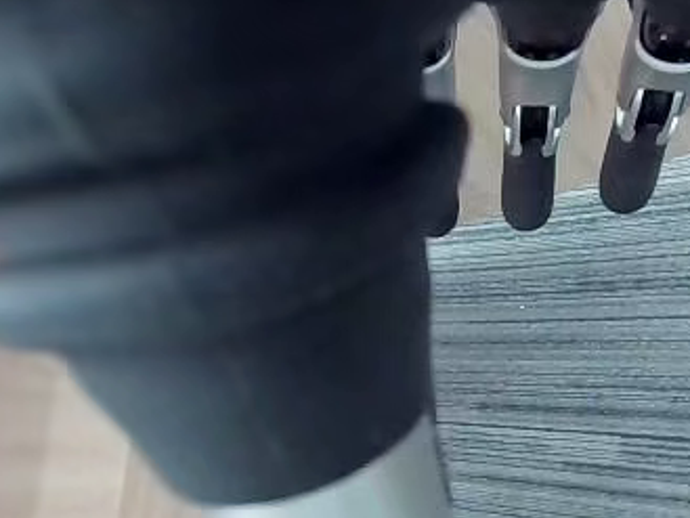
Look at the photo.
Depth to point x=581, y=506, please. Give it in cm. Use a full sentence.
In camera coordinates, point x=581, y=506 has a depth of 55.3 centimeters.

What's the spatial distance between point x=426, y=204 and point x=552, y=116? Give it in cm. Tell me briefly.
Straight-line distance, point x=426, y=204 to point x=552, y=116: 12.2 centimeters.

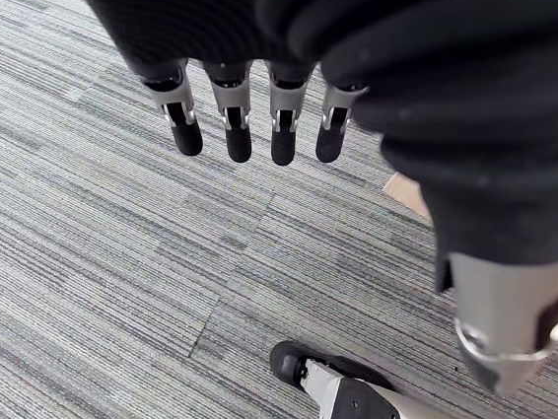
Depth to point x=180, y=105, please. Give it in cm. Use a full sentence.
In camera coordinates, point x=180, y=105 has a depth of 12.7 centimeters.

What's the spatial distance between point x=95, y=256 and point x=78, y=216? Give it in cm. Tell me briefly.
Straight-line distance, point x=95, y=256 to point x=78, y=216: 8.4 centimeters.

